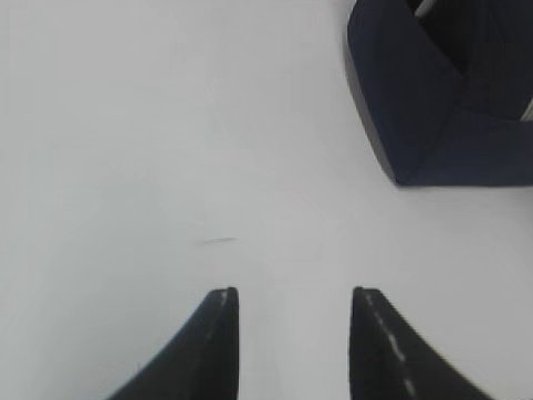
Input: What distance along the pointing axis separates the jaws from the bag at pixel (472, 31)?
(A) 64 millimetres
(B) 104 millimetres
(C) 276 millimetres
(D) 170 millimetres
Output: C
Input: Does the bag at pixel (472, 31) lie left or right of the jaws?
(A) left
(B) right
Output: B
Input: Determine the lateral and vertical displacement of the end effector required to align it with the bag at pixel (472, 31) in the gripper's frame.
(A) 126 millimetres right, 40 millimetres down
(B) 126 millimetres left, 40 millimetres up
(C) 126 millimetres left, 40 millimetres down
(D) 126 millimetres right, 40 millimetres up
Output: D
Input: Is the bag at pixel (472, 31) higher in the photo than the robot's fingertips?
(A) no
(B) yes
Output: B
